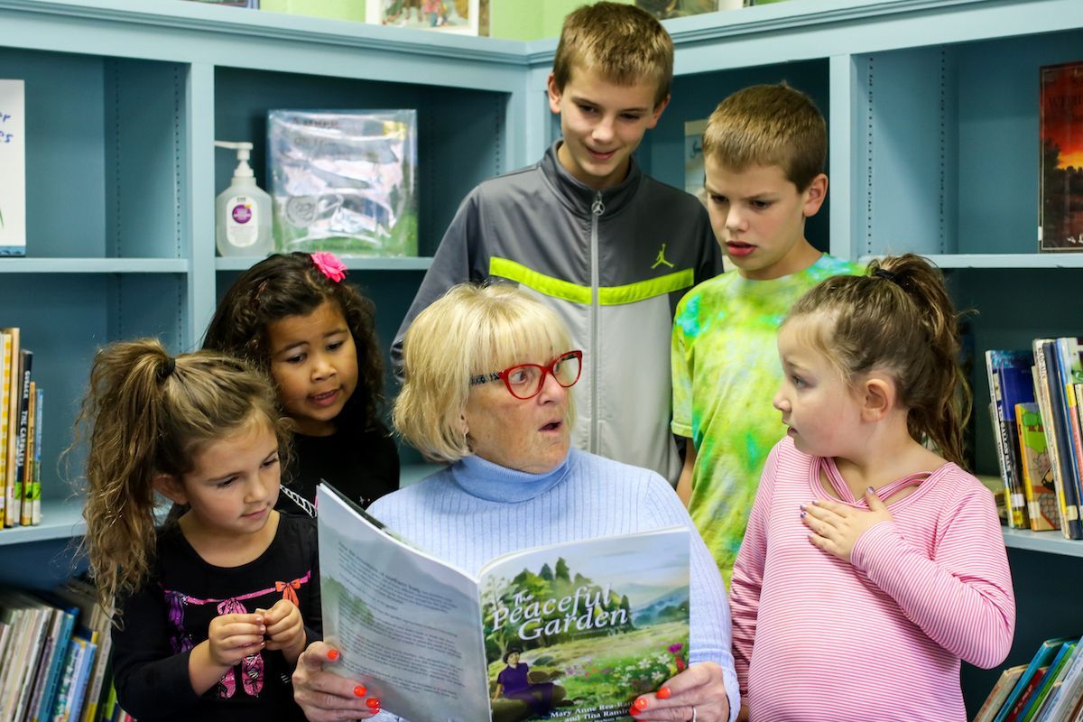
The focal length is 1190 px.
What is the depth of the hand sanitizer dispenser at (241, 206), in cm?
250.6
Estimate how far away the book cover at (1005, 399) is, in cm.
205.7
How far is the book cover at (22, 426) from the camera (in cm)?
222.5
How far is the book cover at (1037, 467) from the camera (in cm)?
202.7
